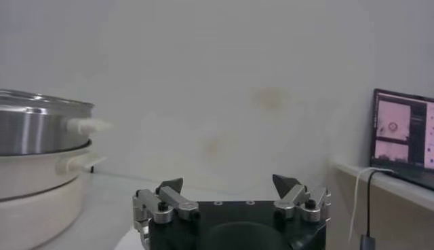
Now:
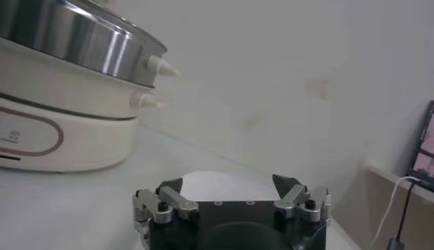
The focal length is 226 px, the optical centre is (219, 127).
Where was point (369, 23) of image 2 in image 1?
[301, 31]
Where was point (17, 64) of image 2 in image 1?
out of view
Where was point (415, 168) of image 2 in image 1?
[376, 156]
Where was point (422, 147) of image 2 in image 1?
[377, 134]
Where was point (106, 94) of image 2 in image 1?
[31, 171]
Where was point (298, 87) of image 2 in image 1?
[249, 104]
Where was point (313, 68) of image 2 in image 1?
[260, 83]
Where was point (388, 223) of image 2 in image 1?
[357, 218]
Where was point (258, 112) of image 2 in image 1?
[217, 135]
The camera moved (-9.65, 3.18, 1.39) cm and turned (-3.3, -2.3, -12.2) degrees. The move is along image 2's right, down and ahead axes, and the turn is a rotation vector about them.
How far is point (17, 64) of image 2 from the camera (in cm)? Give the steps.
Same point in image 1: out of view, so can't triangulate
Estimated depth ≈ 24.0 cm
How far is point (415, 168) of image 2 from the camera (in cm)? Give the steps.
Same point in image 1: (376, 156)
Lens distortion: small
Corrected for the turn = (376, 156) rotated by (3.3, 2.3, 12.2) degrees = (380, 178)
Parallax in x = 380 - 415 = -35 px
Pixels from centre = 380 - 219 = 161 px
Depth = (focal length * move right - pixels from centre * move ahead) / parallax = (226 * (-9.65) - 161 * 1.39) / (-35) = (-2180.9 - 223.79) / (-35) = -2404.69 / (-35) = 68.7 cm
